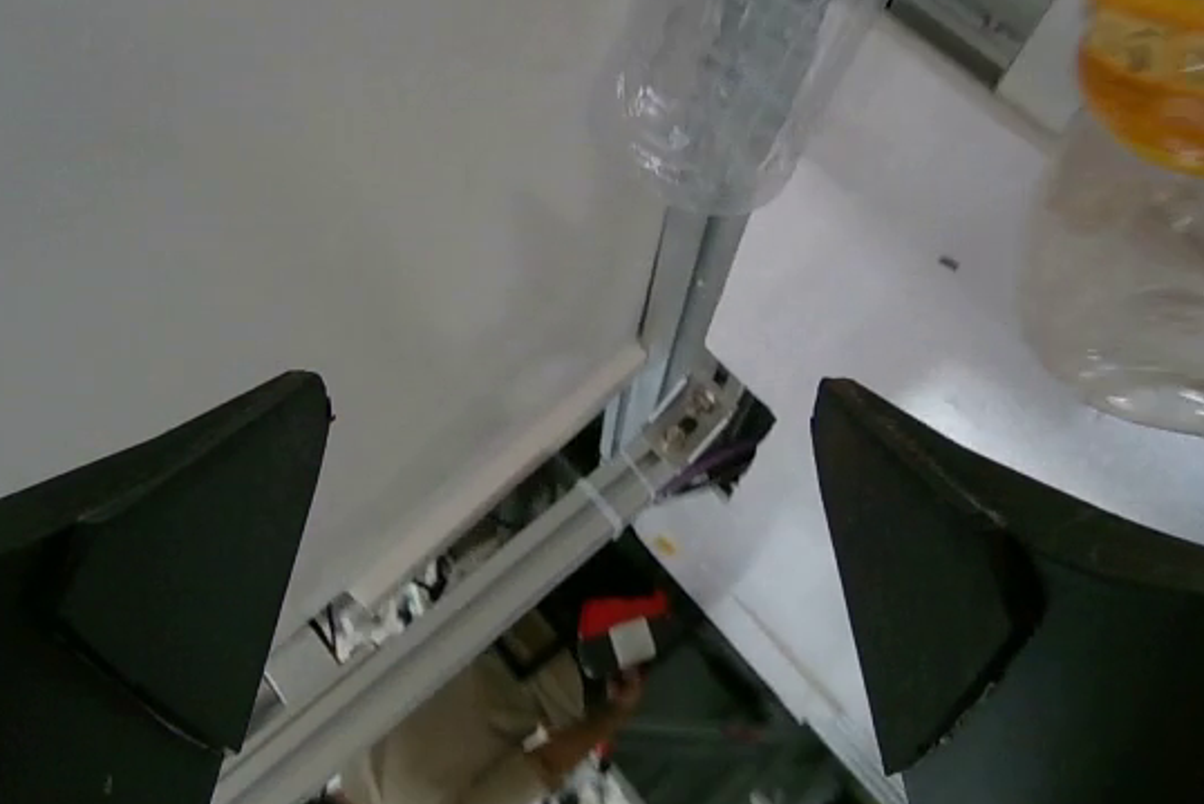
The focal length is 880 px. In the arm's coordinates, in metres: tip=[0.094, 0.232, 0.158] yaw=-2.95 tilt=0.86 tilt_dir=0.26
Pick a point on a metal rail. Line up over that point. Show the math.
Metal rail: at (670, 332)
Where the gripper would land: (1055, 29)
Error right in the picture ≈ -0.116 m
Error up in the picture ≈ -0.263 m
Picture right, in the arm's axes = (cos(yaw), sin(yaw)) = (cos(-2.95), sin(-2.95)) = (-0.982, -0.190)
Picture up, in the arm's axes = (-sin(yaw), cos(yaw)) = (0.190, -0.982)
Move = error right * picture right + error up * picture up = -0.116 * (-0.982, -0.190) + (-0.263) * (0.190, -0.982) = (0.064, 0.280) m
Target = tip + move = (0.094, 0.232) + (0.064, 0.280) = (0.158, 0.512) m
Length of the move = sqrt(0.064^2 + 0.280^2) = 0.287 m
Lined up before the move (within 0.02 m)? 0.287 >= 0.02, so no
